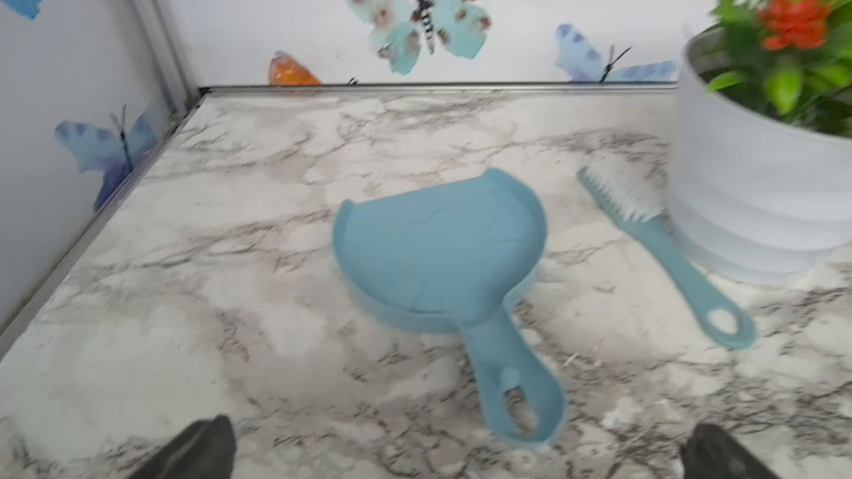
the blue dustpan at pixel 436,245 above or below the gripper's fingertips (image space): above
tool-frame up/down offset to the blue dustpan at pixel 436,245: down: 3.7in
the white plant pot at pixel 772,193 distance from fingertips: 8.5in
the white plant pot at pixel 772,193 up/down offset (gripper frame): down: 1.1in
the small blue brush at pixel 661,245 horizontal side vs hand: right
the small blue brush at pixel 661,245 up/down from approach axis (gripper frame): down: 3.8in
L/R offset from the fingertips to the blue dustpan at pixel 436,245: left: 0.3in
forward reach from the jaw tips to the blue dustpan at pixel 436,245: 7.7in
